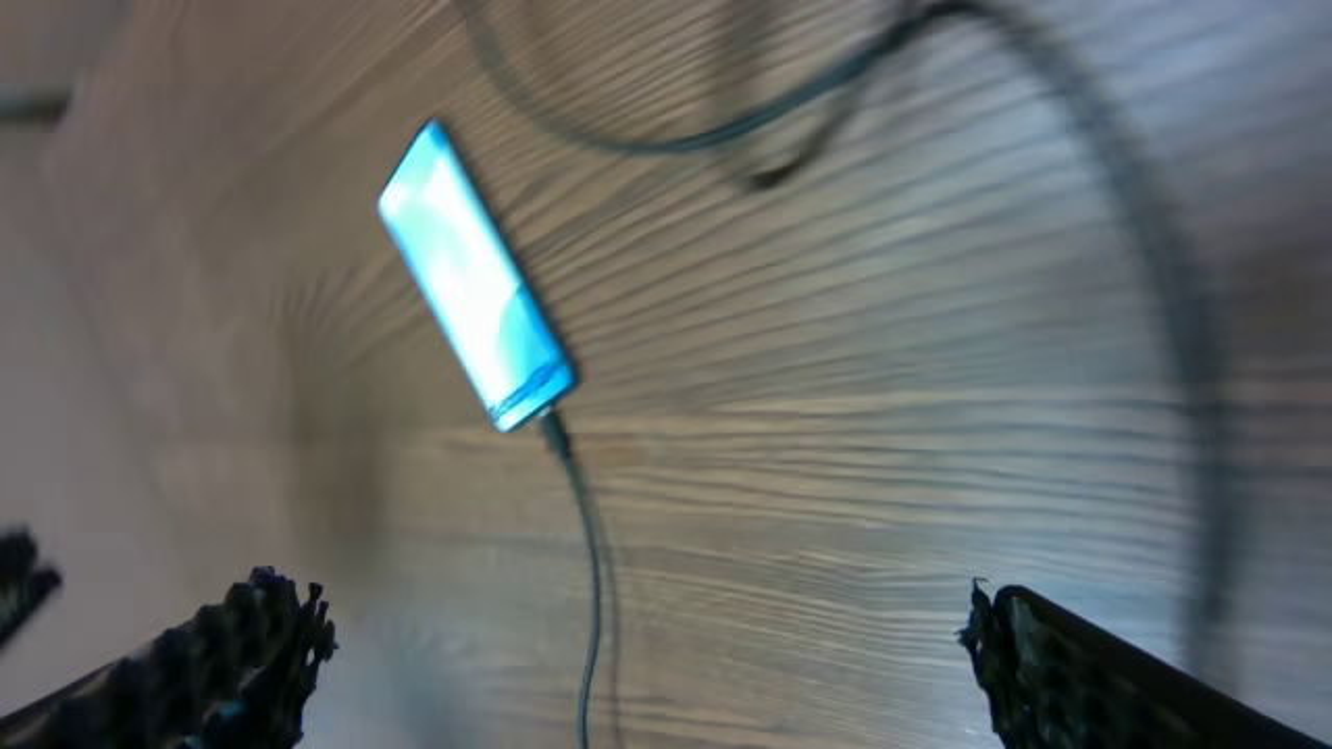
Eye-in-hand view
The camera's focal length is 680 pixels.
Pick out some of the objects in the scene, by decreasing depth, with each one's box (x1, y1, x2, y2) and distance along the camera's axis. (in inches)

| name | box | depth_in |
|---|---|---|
| smartphone with lit screen | [379, 121, 577, 431] | 14.2 |
| black cable | [541, 410, 601, 749] | 14.2 |
| black cable | [466, 0, 1243, 672] | 7.4 |

